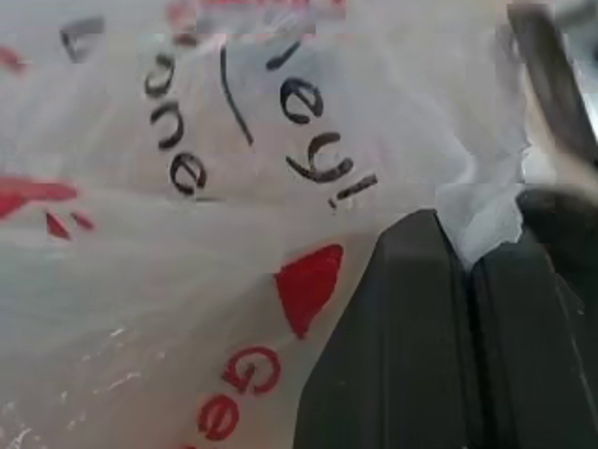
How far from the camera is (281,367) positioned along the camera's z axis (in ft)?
0.34

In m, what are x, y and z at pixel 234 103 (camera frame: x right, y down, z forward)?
(-0.011, -0.021, 0.127)

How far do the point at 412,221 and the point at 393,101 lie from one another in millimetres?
38

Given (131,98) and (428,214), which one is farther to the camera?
(131,98)

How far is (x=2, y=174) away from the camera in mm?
124

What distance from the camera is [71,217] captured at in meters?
0.11

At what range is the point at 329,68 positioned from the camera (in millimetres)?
130

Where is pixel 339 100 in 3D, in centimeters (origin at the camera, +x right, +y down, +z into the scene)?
(0.7, -2.1, 12.5)

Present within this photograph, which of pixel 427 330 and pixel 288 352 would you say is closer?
pixel 427 330

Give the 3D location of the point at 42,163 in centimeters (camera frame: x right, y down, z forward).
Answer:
(-4.2, -1.0, 12.6)

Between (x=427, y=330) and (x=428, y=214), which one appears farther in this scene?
(x=428, y=214)

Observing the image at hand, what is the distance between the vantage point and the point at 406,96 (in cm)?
12.5

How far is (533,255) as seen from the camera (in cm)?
8.2

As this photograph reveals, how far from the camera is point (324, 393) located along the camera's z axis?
2.70 inches

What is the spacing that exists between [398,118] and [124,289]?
5.2cm

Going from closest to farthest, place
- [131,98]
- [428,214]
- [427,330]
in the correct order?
[427,330], [428,214], [131,98]

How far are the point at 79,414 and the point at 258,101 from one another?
5.7 centimetres

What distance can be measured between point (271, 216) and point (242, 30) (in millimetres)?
48

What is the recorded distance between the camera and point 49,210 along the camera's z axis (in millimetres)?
114

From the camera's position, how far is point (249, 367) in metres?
0.10

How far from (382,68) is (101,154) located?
5.0 cm

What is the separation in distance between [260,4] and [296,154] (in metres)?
0.04

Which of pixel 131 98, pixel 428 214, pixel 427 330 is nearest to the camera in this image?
pixel 427 330
